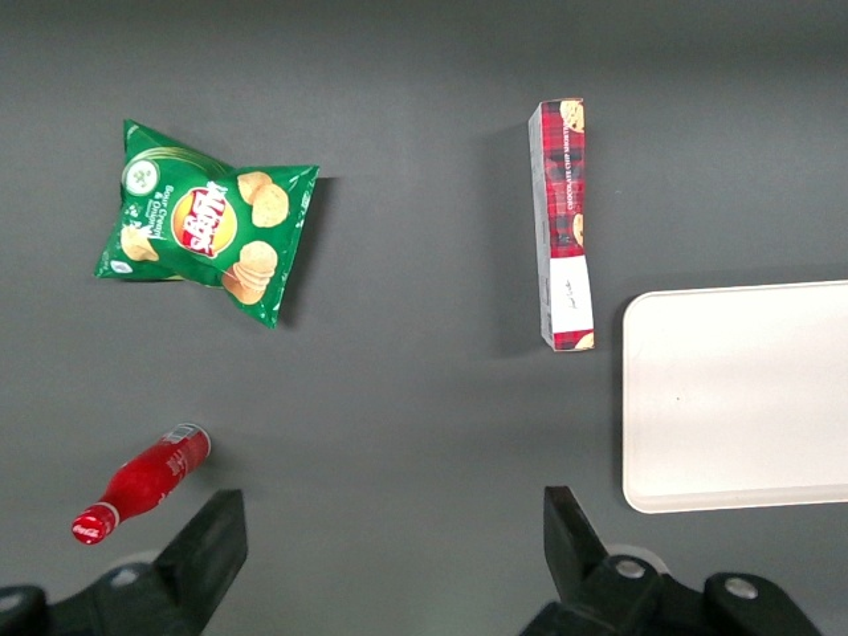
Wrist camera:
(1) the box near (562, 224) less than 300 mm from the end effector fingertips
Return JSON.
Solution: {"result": false}
